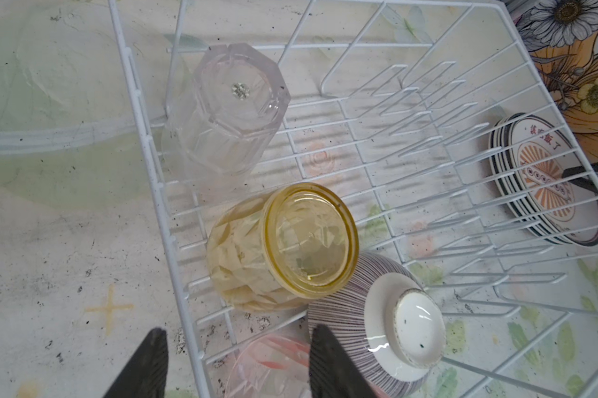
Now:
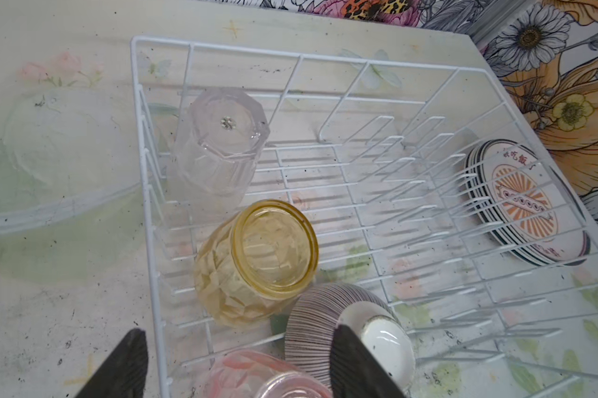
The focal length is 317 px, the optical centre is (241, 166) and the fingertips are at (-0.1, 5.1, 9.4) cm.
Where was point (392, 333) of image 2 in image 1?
[424, 308]
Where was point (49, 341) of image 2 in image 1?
[69, 267]
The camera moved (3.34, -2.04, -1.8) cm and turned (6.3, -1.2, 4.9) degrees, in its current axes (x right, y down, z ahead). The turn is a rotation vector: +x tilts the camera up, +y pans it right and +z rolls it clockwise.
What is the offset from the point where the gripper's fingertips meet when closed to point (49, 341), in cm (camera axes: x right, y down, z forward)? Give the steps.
Match in image 1: (69, 267)
Lens distortion: small
Corrected for the turn = (69, 267) rotated by (-6.3, 1.2, -4.9) degrees = (81, 320)
Disparity in x = 81 - 49 = 32 px
Pixels from centre = 81 - 241 = -160 px
Depth = (focal length × move right - pixels from centre × move ahead) / disparity = (317 × 3.34 - (-160) × (-1.8)) / 32 = (1058.78 - 288) / 32 = 770.78 / 32 = 24.1 cm
Right of the camera ≈ -14.6 cm
Down from the camera ≈ 12.4 cm
Offset = (right, down, depth) - fingertips = (-14.6, 12.4, 24.1) - (-0.1, 5.1, 9.4) = (-14.5, 7.3, 14.7) cm
Would the fingertips close on that exact spot? no
